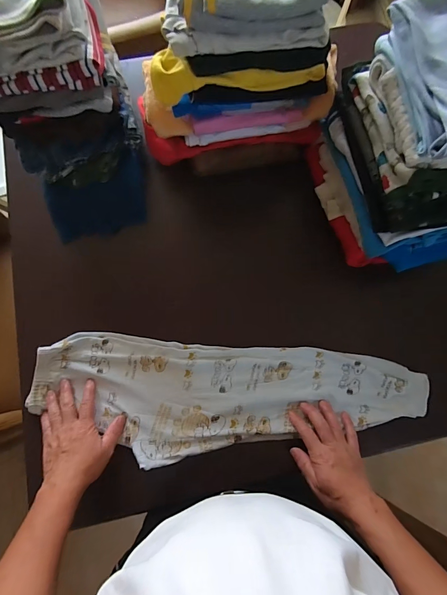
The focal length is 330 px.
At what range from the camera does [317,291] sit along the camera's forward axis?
2.976 ft

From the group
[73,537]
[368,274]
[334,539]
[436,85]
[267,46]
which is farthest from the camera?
[368,274]

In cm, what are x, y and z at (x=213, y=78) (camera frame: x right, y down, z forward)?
(-1.6, -33.9, 50.4)

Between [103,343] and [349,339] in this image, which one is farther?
[349,339]

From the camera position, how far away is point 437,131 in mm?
408

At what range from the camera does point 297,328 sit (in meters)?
0.936

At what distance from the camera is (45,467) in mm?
525

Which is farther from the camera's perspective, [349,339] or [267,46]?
[349,339]

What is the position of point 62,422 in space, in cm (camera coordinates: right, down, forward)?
(-28.0, 21.7, 56.5)

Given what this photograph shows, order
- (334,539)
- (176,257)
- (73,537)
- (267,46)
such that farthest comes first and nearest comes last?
(176,257) > (73,537) > (267,46) > (334,539)

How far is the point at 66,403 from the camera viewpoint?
579 millimetres

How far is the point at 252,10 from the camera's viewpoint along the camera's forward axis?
0.421m

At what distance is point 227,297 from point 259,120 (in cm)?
50.4

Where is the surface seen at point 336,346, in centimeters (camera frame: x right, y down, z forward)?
(30.8, 13.4, 88.4)

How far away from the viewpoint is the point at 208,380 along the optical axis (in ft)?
2.014

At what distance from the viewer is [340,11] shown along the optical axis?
172.6 centimetres

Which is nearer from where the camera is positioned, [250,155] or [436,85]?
[436,85]

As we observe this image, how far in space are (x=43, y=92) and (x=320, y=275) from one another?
2.381 feet

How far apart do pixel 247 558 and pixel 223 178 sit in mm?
833

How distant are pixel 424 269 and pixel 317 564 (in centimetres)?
66.3

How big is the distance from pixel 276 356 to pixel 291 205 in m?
0.459

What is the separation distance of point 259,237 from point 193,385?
50.4cm

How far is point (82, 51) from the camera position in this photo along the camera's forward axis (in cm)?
50.5
